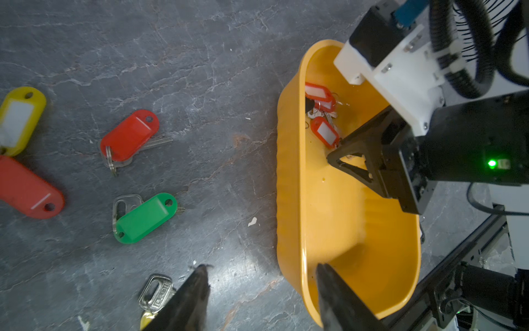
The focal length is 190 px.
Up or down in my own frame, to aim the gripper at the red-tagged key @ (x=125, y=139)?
up
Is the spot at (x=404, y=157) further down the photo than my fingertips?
no
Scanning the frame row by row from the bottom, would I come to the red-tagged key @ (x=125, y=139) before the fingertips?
no
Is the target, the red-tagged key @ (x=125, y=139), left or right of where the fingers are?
left
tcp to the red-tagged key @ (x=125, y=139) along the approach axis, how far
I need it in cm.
8.3
